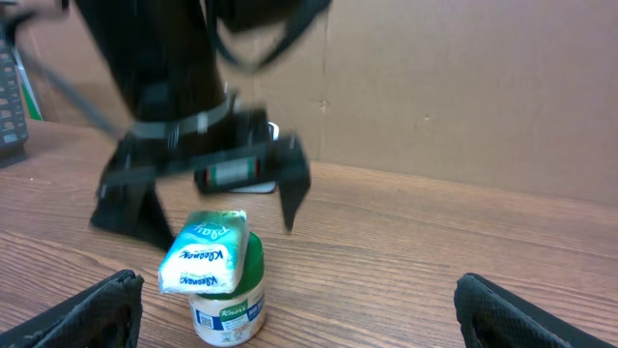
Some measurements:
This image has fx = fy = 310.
Suppose the Kleenex pack gets bumped rightward in the photo. Does that move it toward the centre?

yes

If the Kleenex pack were pushed a little toward the right edge of the frame, would it get farther from the centre?

no

